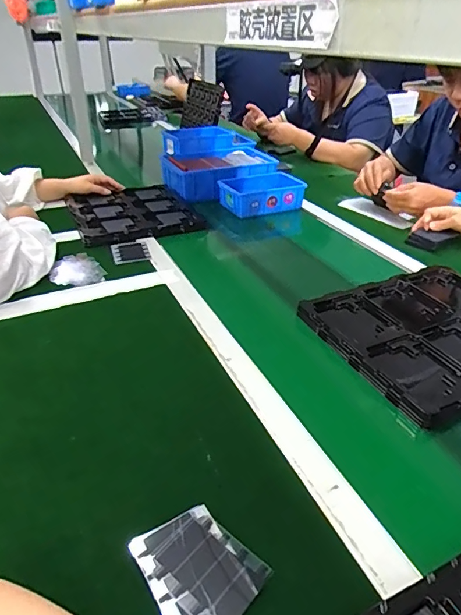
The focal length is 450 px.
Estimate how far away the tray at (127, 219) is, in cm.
107.1
